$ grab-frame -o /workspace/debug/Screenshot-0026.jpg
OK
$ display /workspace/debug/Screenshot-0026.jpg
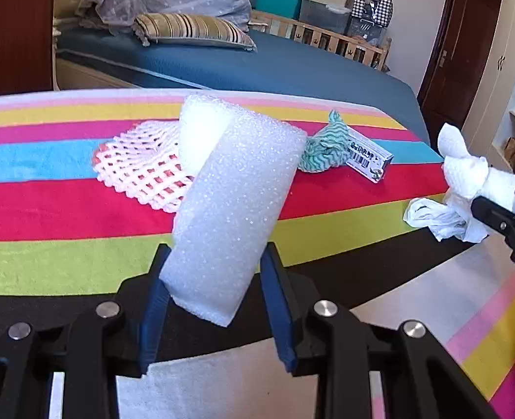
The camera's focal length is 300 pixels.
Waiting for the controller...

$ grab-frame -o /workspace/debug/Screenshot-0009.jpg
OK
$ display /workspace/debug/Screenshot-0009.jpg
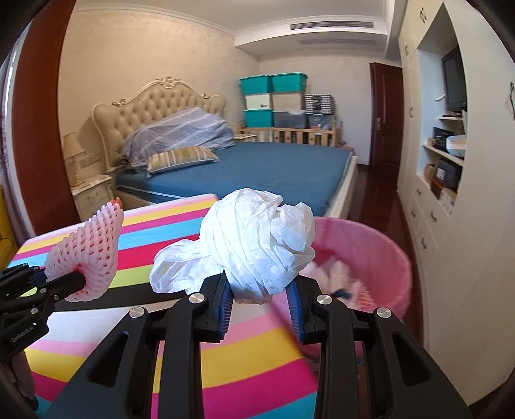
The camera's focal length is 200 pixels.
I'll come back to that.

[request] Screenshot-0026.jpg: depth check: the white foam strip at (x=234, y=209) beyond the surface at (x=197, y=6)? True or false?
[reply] False
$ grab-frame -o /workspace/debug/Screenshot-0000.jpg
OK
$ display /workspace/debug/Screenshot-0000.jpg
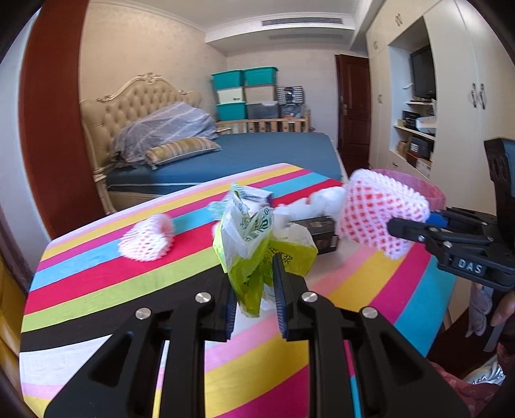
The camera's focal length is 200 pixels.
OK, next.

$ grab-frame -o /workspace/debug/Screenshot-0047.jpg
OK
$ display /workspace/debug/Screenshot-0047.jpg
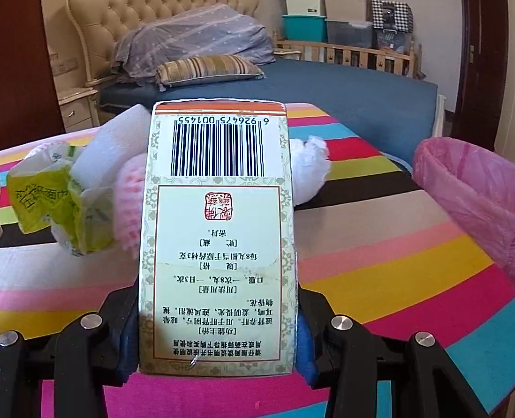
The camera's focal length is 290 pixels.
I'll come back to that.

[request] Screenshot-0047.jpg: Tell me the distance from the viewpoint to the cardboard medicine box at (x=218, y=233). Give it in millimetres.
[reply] ~91 mm
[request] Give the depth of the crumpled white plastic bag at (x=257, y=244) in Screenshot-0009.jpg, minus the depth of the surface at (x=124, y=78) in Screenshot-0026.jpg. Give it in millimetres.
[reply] -1105 mm
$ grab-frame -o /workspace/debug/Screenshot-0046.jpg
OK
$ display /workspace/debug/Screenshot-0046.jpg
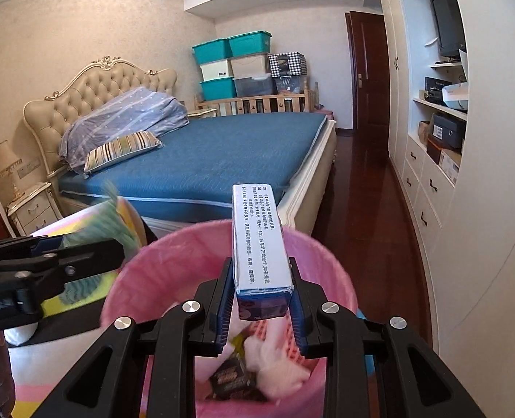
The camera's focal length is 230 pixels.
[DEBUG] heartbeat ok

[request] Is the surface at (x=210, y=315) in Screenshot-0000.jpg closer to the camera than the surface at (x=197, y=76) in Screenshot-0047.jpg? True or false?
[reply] True
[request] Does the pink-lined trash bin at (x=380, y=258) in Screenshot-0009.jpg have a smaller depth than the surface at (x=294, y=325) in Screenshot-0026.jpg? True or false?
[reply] False
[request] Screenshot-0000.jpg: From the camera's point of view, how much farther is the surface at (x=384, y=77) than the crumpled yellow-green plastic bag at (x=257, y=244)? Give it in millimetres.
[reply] ~1520 mm
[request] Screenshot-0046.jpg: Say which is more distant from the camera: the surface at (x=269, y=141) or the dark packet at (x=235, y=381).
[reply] The surface at (x=269, y=141)
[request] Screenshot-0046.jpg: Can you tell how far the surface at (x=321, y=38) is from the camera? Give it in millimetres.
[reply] ~2798 mm
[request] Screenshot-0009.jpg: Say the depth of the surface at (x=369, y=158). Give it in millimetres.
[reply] ~3397 mm
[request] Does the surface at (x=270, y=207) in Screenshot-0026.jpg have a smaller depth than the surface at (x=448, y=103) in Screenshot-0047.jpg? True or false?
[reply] True
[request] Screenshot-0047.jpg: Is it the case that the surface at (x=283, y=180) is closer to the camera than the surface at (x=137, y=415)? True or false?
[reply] True
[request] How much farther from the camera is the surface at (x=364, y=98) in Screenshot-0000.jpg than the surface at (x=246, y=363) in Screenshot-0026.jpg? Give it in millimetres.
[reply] 2878 mm
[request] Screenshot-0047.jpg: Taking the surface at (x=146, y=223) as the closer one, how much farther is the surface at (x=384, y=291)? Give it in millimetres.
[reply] ~108 mm
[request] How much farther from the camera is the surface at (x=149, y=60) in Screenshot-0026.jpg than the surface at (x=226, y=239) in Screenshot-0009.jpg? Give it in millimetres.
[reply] 1004 mm
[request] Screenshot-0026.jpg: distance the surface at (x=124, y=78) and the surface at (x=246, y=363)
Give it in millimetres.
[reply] ~1388 mm
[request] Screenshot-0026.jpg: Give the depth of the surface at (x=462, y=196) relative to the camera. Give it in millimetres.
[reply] ~206 mm
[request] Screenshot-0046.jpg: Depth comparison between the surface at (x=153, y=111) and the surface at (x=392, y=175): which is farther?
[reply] The surface at (x=392, y=175)
